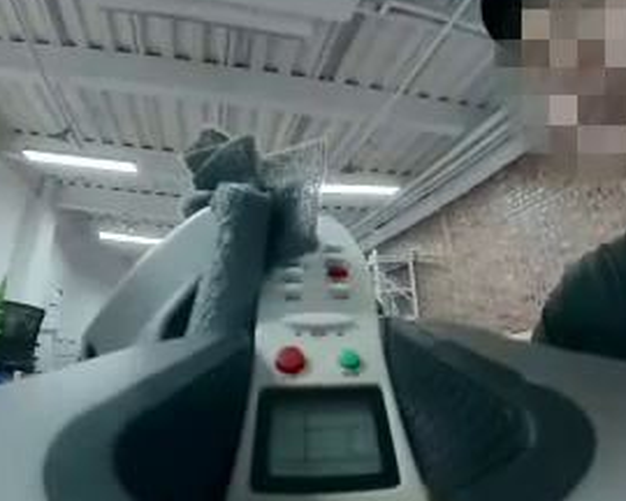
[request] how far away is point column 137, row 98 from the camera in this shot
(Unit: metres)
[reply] 3.05m
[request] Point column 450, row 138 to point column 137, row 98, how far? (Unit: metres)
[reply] 3.63m
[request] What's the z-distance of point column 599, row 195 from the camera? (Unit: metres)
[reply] 2.60m
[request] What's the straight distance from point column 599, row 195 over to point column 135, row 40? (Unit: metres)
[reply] 4.25m
